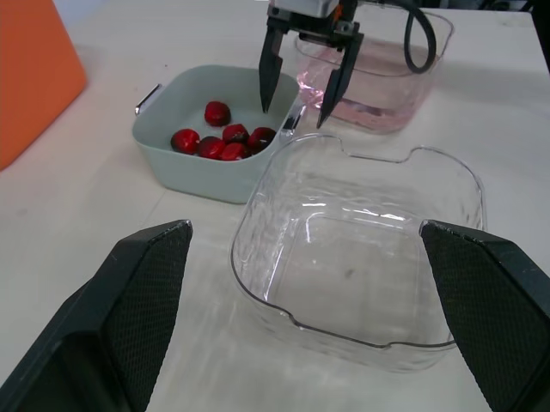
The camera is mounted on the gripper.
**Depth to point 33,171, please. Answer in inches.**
14.9 in.

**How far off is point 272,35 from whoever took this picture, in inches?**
11.6 in.

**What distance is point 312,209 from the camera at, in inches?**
12.4 in.

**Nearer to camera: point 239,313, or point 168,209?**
Point 239,313.

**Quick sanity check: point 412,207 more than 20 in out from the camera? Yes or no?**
No.

